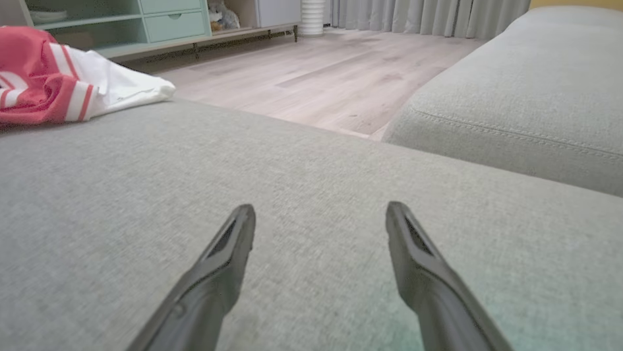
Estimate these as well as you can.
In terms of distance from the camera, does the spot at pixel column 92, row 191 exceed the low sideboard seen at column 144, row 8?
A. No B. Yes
A

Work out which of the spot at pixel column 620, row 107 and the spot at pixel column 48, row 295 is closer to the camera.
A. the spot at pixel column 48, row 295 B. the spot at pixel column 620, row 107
A

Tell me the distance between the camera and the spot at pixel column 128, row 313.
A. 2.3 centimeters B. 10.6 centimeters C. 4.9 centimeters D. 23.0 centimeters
B

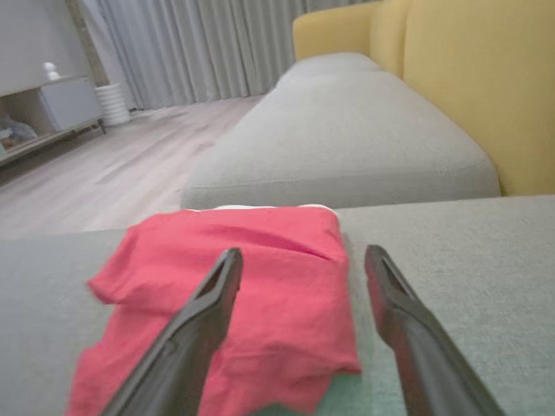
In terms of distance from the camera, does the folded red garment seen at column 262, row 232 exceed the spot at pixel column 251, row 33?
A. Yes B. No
B

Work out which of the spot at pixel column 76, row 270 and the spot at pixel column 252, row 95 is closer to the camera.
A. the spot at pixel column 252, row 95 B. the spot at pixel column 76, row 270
B

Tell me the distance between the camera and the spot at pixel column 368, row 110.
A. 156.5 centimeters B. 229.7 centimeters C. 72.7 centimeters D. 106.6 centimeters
C

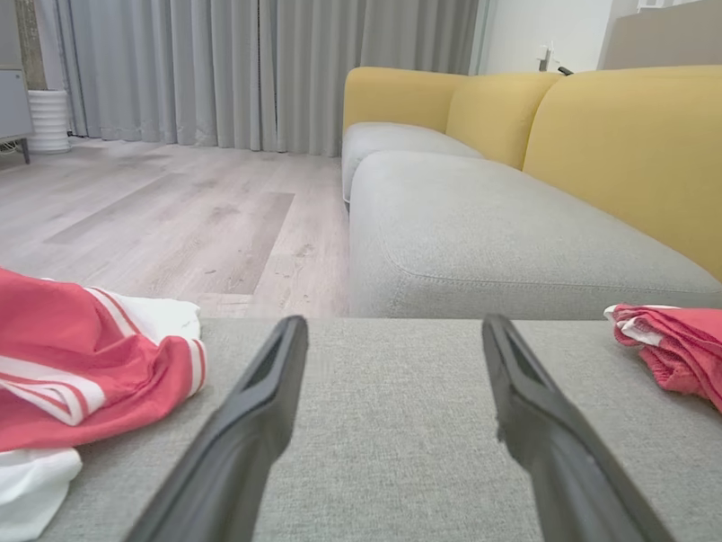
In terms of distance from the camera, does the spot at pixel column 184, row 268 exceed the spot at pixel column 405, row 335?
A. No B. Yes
B

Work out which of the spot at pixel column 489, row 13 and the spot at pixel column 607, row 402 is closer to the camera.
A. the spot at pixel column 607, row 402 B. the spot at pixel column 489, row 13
A

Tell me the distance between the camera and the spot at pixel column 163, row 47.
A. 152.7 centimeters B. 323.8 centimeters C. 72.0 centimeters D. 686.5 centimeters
B

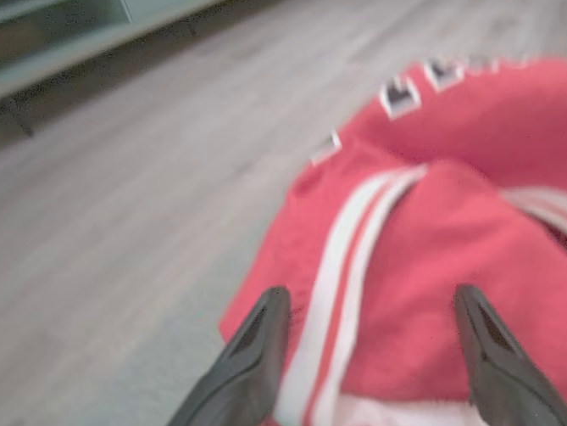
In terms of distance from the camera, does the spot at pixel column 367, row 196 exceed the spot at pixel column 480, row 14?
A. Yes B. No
B

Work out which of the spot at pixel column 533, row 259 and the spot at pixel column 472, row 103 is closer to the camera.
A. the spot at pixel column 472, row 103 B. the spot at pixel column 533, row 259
B

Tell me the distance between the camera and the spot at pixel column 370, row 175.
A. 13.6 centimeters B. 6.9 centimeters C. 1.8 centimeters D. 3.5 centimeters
A

